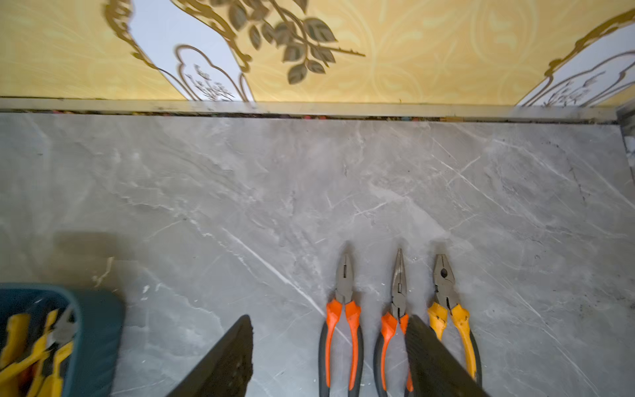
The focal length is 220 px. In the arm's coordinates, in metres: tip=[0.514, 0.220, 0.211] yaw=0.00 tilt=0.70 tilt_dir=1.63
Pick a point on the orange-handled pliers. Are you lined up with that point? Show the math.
Orange-handled pliers: pixel (342, 299)
Where the gripper would land if lowered vertically: (333, 280)
Error right in the image: about 0.012 m
Error up in the image: about -0.021 m
Image right, in the arm's axes = (cos(yaw), sin(yaw)) = (cos(0.00), sin(0.00)) = (1.000, 0.000)
Image up, in the arm's axes = (-sin(yaw), cos(yaw)) = (0.000, 1.000)
Move = error right * image right + error up * image up = 0.012 * (1.000, 0.000) + (-0.021) * (0.000, 1.000) = (0.012, -0.021) m
Target = tip + move = (0.514, 0.220) + (0.012, -0.021) = (0.526, 0.199) m
Length of the move = sqrt(0.012^2 + (-0.021)^2) = 0.024 m
Lined up (within 0.02 m)? 0.024 >= 0.02, so no
